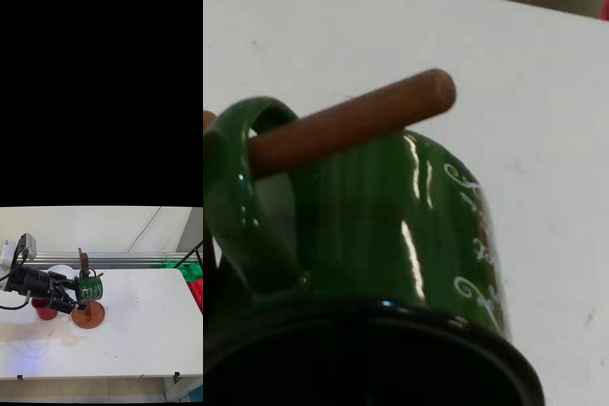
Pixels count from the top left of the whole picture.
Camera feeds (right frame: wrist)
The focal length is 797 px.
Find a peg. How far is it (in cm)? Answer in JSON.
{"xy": [351, 123], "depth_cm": 16.0}
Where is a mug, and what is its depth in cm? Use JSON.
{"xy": [374, 253], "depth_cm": 17.8}
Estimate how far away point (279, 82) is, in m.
0.620
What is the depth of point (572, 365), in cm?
47.0
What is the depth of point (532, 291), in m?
0.502
